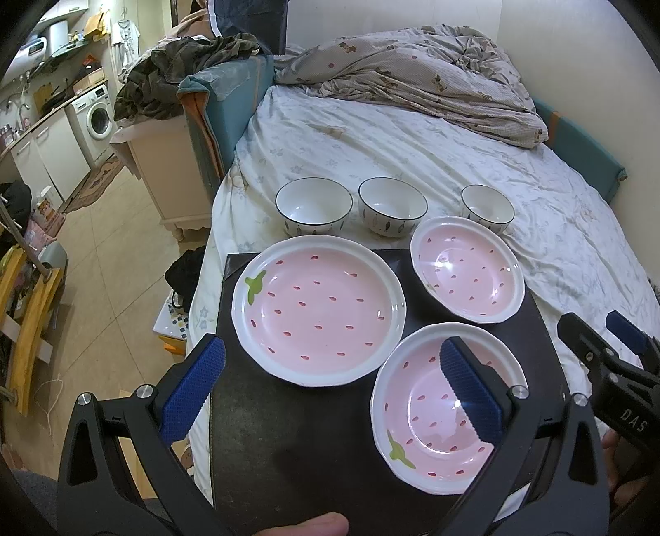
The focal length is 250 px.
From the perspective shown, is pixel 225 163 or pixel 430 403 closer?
pixel 430 403

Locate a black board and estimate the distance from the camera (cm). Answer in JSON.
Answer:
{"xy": [289, 450], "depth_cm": 19.9}

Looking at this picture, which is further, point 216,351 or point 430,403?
point 430,403

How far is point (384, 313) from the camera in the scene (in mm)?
286

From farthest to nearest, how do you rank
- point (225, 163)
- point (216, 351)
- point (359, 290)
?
point (225, 163), point (359, 290), point (216, 351)

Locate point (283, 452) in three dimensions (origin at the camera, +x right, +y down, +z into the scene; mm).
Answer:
(-48, 184, 196)

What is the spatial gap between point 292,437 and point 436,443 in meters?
0.148

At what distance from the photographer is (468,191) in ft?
1.394

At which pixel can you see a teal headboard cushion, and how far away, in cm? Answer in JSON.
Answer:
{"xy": [223, 107], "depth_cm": 38.4}

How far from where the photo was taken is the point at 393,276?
0.981ft

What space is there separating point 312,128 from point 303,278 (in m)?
0.485

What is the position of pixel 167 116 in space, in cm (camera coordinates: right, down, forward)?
(-44.7, -40.2, 49.4)

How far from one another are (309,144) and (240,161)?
170 mm

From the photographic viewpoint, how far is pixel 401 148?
57.1 centimetres

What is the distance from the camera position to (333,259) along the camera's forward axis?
0.333 meters

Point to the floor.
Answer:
[103,280]

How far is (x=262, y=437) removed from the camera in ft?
0.671

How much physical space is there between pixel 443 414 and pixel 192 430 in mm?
270

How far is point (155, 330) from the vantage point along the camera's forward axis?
0.543 metres

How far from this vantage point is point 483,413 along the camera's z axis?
62 millimetres

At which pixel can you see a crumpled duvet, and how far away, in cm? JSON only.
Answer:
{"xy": [413, 83], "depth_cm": 79.0}
